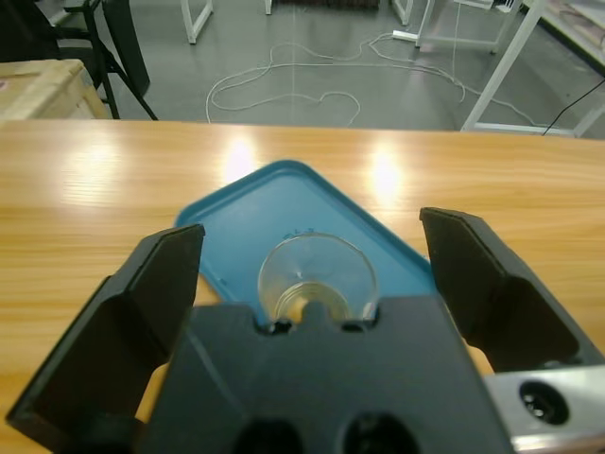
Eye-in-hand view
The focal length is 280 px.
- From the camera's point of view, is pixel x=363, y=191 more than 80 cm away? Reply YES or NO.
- NO
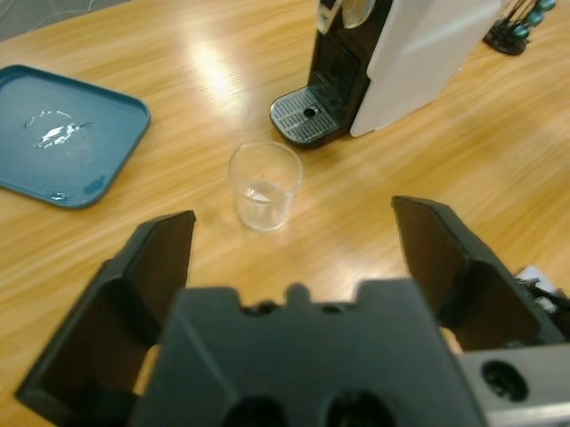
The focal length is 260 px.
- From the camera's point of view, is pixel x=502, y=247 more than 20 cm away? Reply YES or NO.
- YES
